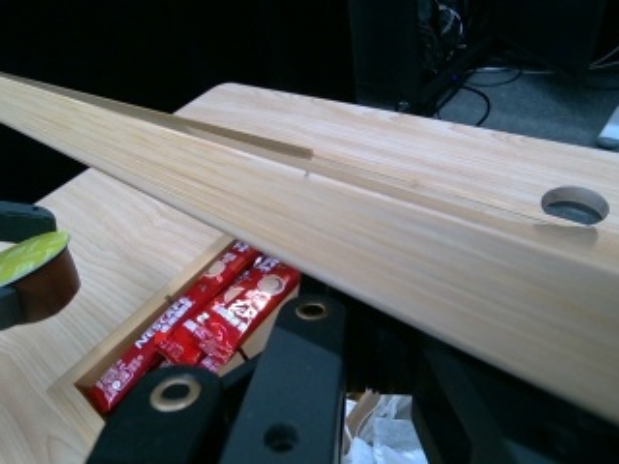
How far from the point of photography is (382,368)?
0.258 feet

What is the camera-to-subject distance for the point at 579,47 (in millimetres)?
1326

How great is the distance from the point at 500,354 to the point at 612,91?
187.4 cm

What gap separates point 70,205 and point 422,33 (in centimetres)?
141.0

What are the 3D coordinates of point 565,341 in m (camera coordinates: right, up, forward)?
(0.030, -0.013, 0.048)

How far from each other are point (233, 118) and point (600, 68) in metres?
1.687

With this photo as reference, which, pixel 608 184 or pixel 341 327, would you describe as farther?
pixel 608 184

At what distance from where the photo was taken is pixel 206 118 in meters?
0.607

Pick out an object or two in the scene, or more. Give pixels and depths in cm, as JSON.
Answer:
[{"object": "capsule", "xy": [22, 269], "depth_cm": 19.8}, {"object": "lid", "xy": [459, 240], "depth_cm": 5.3}]

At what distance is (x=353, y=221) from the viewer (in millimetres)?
61

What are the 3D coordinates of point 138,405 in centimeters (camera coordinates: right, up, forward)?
(-2.2, -2.2, 5.5)

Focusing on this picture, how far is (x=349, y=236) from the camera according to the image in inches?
2.46

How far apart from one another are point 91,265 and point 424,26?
150.2 cm

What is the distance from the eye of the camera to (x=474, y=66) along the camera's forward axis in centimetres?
177.5

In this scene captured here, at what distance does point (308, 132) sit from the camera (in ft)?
1.698

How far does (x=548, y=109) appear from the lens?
4.908 ft

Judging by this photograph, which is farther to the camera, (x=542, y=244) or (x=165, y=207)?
(x=165, y=207)

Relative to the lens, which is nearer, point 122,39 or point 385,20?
point 122,39
